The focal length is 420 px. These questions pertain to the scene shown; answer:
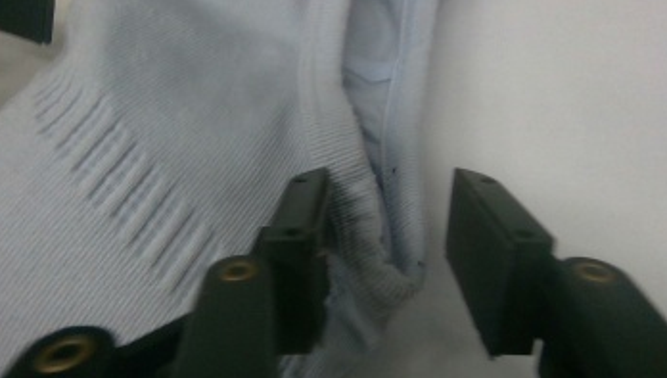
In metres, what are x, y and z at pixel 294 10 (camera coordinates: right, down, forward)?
(-0.018, -0.080, 0.186)

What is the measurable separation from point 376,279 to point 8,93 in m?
0.209

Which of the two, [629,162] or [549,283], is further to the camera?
[629,162]

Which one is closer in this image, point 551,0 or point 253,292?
point 253,292

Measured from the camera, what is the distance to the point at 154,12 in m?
0.185

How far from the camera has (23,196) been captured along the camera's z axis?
158mm

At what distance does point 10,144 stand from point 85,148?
0.034 meters

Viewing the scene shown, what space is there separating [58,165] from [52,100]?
3.2cm

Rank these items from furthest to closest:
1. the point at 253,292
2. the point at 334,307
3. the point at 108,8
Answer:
the point at 108,8 → the point at 334,307 → the point at 253,292

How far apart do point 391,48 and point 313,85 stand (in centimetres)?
5.3

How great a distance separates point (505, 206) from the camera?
83 mm

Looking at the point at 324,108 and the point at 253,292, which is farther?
the point at 324,108

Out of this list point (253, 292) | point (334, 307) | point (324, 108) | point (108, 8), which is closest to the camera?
point (253, 292)

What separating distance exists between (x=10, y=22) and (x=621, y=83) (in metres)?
0.250

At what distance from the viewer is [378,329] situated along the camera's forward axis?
11.7 cm

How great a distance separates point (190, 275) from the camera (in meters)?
0.131

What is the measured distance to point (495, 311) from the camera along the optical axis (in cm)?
7.7

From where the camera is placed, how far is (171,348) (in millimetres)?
66

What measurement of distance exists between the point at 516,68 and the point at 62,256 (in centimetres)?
19.2

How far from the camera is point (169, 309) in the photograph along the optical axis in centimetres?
12.6

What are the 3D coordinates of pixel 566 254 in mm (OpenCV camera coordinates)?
(83, 23, 145)

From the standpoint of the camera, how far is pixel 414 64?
16.6 cm

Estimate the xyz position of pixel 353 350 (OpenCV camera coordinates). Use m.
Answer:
(0.006, 0.045, 0.117)
